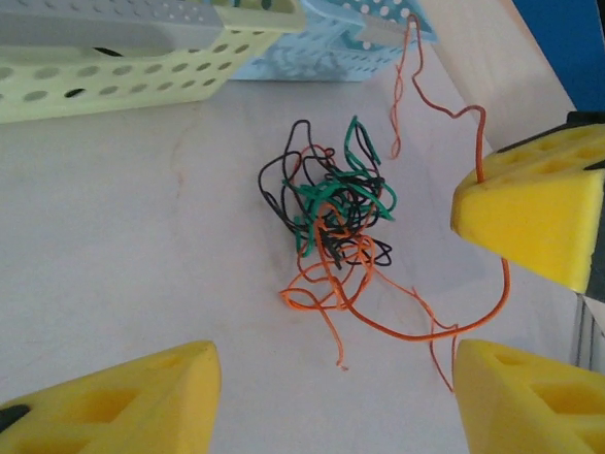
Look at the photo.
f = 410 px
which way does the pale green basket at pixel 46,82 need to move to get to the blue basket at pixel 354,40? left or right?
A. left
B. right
B
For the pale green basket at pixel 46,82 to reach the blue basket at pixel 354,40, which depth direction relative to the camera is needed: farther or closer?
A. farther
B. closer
A
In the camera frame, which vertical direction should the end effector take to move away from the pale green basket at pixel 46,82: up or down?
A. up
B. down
B
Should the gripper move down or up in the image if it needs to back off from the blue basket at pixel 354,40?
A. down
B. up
A
